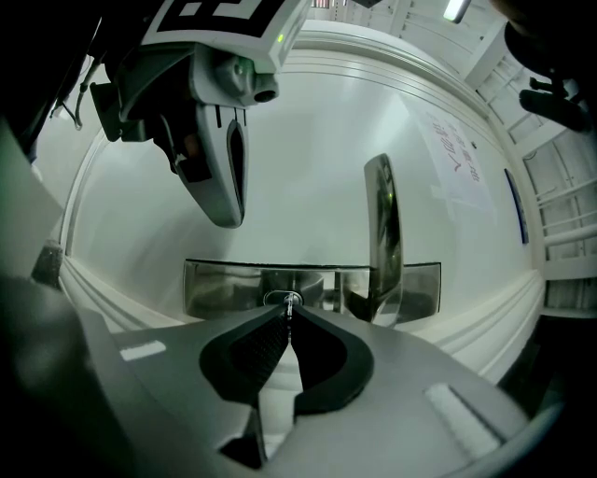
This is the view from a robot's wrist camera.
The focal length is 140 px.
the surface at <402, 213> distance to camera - 15.5 cm
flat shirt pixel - No flat shirt in view
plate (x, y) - <223, 285>
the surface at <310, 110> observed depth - 18.6 cm
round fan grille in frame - No
